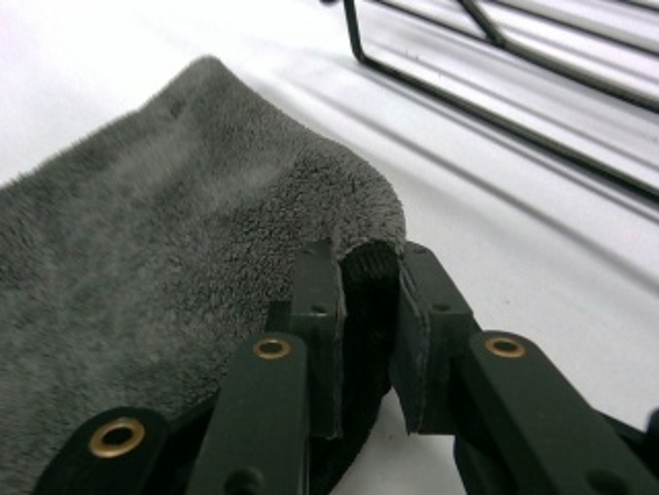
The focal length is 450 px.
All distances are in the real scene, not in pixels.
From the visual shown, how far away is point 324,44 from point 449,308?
6.80 inches

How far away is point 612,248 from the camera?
0.446 ft

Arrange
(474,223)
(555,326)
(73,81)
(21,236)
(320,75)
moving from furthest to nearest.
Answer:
(73,81)
(320,75)
(21,236)
(474,223)
(555,326)

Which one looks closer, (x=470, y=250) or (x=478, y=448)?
(x=478, y=448)

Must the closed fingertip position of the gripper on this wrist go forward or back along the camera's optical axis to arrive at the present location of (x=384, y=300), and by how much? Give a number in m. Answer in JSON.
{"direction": "back", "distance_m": 0.024}

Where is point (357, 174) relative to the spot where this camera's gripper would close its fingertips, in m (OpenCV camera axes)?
(0.002, -0.029, 0.024)

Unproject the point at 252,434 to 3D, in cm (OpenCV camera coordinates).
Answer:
(-0.9, 2.1, 5.1)

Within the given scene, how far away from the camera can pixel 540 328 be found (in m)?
0.128

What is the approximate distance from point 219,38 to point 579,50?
16.6 cm

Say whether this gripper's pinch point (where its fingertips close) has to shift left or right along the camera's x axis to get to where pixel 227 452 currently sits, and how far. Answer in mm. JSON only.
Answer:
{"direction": "left", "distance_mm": 18}

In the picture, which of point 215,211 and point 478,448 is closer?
point 478,448

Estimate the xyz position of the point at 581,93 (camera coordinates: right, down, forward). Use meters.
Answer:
(0.094, -0.057, 0.167)

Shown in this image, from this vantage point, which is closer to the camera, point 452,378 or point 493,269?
point 452,378

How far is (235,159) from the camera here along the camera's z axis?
17.0cm

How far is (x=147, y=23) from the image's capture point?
0.247 meters

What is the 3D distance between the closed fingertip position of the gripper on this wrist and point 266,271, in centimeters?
2.9

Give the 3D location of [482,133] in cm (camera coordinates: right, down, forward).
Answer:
(5.7, -4.2, 16.6)

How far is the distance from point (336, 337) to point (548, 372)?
0.031 metres

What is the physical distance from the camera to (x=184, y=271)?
141 mm

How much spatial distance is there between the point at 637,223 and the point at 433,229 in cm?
6.1

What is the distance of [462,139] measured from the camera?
0.166m

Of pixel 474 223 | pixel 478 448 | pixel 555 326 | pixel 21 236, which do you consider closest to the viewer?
pixel 478 448

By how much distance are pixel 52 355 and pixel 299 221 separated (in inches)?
3.36

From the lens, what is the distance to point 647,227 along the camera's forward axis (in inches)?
5.40

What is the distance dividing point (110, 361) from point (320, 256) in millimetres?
74

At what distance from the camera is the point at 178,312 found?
13.0 centimetres

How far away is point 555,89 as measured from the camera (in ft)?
0.559
